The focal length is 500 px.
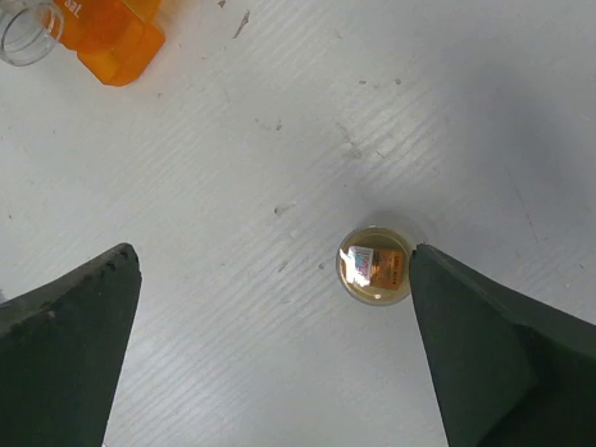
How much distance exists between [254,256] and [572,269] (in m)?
0.15

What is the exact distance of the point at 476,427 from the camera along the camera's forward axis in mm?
105

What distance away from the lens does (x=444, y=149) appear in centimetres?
23.4

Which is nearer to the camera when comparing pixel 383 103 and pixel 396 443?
pixel 383 103

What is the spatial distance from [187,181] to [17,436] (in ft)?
0.66

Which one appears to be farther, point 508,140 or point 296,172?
point 296,172

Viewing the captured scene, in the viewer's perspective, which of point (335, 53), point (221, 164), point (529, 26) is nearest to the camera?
point (529, 26)

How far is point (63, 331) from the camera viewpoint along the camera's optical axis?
0.10 meters

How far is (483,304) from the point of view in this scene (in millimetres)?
100

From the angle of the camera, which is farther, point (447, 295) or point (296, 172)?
point (296, 172)

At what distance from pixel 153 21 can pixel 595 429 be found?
0.27 m

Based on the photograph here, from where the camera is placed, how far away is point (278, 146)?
0.839 ft

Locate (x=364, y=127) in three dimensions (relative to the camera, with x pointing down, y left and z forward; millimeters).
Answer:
(-47, -32, 243)

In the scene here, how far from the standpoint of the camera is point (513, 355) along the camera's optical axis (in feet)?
0.29

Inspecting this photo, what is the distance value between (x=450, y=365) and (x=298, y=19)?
0.615 feet

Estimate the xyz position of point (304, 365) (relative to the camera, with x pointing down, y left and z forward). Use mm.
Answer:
(75, -3, 268)

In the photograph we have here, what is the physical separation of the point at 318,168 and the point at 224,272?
77mm

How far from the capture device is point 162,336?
11.45 inches

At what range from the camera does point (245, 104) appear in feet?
0.85

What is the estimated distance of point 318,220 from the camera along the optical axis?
0.838 ft

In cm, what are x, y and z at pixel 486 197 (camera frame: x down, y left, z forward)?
(-1.2, -8.6, 23.2)

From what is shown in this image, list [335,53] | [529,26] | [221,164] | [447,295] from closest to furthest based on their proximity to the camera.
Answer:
[447,295] < [529,26] < [335,53] < [221,164]

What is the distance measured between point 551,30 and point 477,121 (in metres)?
0.05
